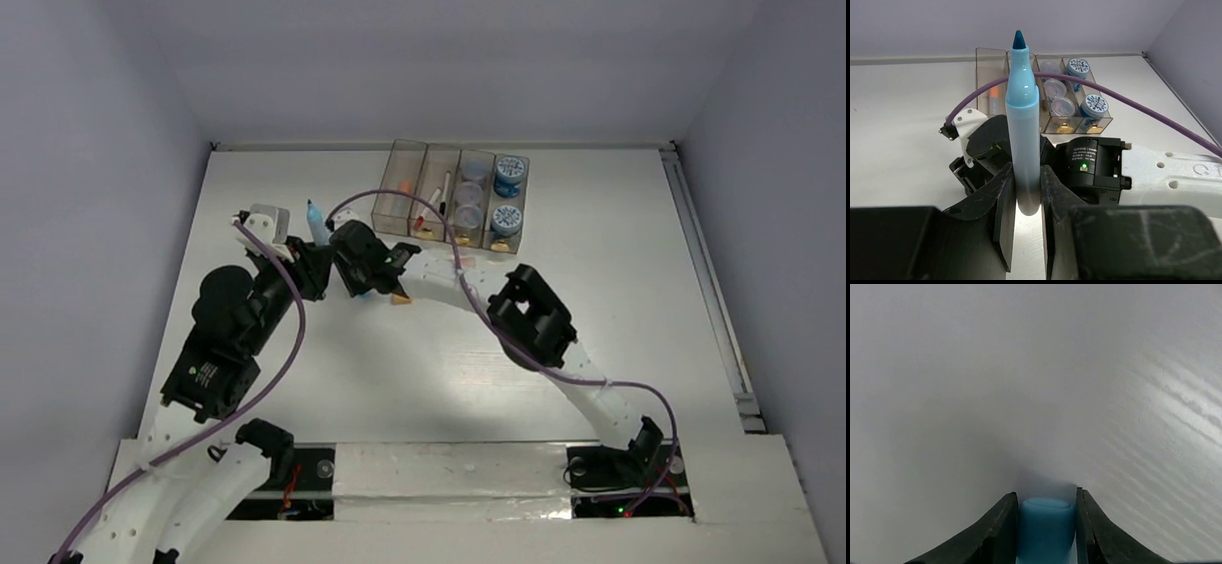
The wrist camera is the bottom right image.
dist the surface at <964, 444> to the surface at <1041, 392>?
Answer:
4.1 cm.
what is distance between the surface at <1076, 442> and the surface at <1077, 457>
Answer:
0.6 cm.
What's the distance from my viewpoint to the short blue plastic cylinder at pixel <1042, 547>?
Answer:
12.8 cm.
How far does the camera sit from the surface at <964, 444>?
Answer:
15.3 cm.
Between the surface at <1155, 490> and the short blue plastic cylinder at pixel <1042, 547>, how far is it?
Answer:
5.4 cm.
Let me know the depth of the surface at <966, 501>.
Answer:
15.4 cm.
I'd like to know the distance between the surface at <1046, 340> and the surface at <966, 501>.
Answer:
7.8 cm.
